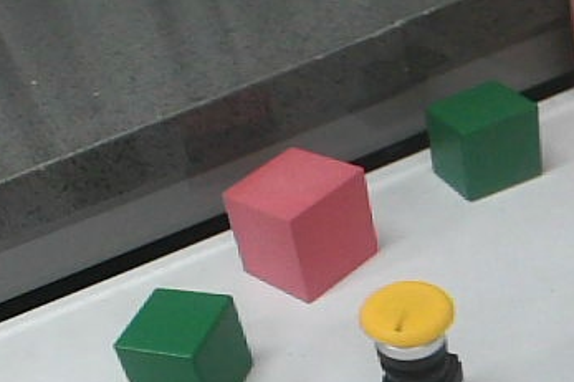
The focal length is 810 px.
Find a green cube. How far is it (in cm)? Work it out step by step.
Location: (483, 129)
Endpoints: (432, 159), (537, 119)
Apparent size = √((537 − 432)² + (159 − 119)²) = 112 px
Real size ≈ 6.7 cm
Distance from the camera = focal length × real size / apparent size = 810 × 6.7 / 112 = 48.5 cm
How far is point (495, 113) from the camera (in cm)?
48.6
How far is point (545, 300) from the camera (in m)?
0.419
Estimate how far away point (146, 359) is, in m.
0.407
